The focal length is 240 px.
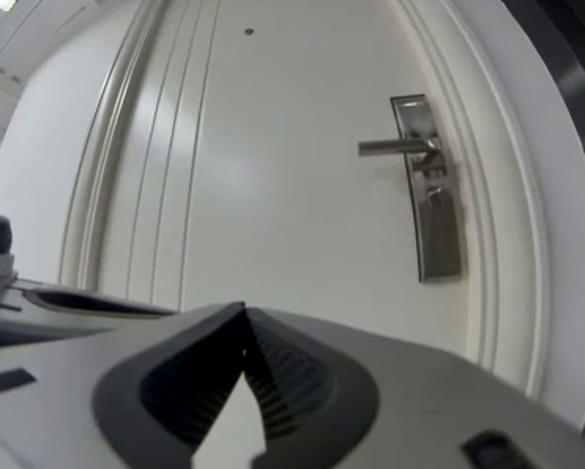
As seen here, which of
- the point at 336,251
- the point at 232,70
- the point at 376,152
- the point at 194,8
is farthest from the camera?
the point at 194,8

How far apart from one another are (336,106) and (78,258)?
2.348 ft

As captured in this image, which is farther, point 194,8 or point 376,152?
point 194,8

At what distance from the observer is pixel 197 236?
17.86 inches

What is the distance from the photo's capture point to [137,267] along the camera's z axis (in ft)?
1.548

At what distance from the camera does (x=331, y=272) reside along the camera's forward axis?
15.90 inches

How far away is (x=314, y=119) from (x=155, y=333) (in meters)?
0.455

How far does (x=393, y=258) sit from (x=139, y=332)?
0.383 metres

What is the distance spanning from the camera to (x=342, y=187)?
0.415 metres

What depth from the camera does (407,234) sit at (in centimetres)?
38.9

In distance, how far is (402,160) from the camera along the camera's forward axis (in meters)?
0.400

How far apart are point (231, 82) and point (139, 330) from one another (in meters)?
0.578

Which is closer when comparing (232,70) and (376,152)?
(376,152)

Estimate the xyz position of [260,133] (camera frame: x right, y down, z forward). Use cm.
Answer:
(-6.1, -20.5, 45.3)

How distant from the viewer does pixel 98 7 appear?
72.5cm

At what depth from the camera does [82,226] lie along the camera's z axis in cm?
47.2

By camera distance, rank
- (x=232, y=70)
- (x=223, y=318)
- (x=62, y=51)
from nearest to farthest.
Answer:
(x=223, y=318) → (x=232, y=70) → (x=62, y=51)

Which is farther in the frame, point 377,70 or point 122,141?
point 122,141

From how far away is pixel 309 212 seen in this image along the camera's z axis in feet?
1.377

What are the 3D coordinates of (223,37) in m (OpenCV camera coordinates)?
(-0.179, -0.556, 0.509)

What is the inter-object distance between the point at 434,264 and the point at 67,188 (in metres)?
0.907

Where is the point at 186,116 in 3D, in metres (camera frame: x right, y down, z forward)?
(-0.255, -0.288, 0.495)

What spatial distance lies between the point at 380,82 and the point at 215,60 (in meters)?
0.427
